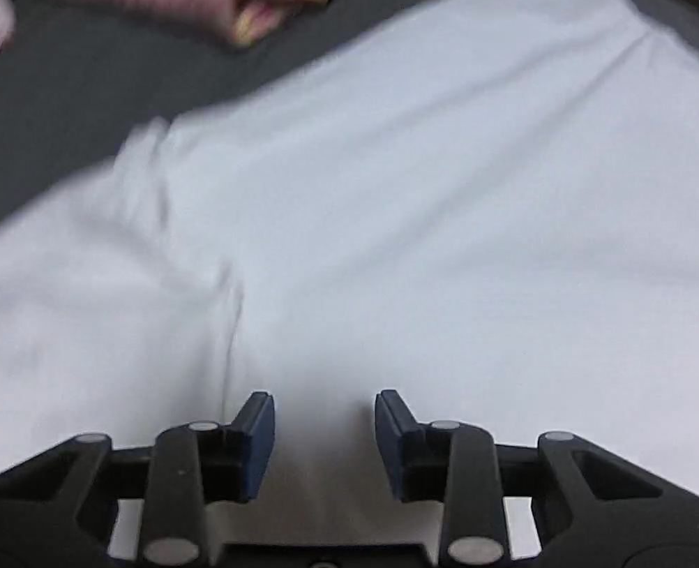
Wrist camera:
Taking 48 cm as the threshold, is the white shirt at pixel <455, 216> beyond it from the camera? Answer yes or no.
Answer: no
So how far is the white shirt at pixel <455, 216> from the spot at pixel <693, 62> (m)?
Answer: 0.228 m
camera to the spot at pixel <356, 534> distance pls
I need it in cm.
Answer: 16.7 cm
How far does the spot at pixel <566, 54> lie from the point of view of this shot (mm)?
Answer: 269 mm
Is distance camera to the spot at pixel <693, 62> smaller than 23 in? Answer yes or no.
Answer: yes
